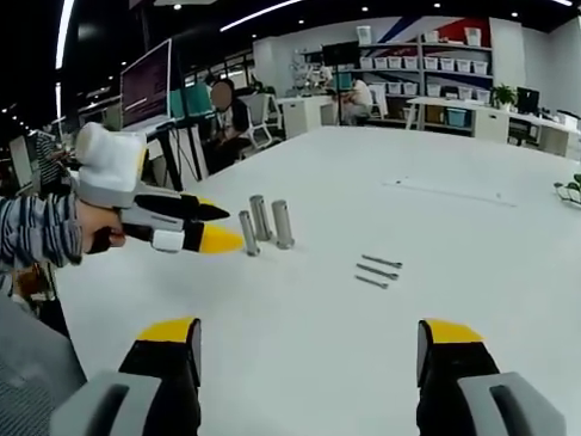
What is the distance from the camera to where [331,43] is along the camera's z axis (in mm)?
4605

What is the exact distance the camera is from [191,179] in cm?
210.9

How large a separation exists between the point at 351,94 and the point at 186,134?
112.39 inches

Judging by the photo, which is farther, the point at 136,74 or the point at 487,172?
the point at 136,74

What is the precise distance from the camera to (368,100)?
3.797m

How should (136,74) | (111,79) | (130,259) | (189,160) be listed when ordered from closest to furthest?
(130,259) → (136,74) → (189,160) → (111,79)

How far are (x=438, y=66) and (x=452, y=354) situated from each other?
5271 mm

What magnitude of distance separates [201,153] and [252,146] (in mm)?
543

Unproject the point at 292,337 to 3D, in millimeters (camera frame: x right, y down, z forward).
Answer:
(2, 111, 217)

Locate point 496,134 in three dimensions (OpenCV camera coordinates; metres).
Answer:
(2.108, -0.838, 1.832)

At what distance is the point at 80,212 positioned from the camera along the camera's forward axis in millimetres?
177

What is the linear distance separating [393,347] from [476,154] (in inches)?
28.05

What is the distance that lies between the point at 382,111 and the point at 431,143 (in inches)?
148.48

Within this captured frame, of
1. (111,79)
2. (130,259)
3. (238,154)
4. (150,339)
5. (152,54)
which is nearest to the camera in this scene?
(150,339)

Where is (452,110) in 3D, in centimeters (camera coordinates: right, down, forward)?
(288.6, -189.6, 352.4)

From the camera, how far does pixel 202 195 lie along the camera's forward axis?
55.8cm

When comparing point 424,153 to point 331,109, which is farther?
point 331,109

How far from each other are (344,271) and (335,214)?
139mm

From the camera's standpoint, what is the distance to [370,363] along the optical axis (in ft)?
0.591

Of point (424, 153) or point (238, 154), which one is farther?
point (238, 154)

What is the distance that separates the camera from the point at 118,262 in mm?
355

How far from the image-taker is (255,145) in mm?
2473

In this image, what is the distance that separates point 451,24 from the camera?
313.2 centimetres
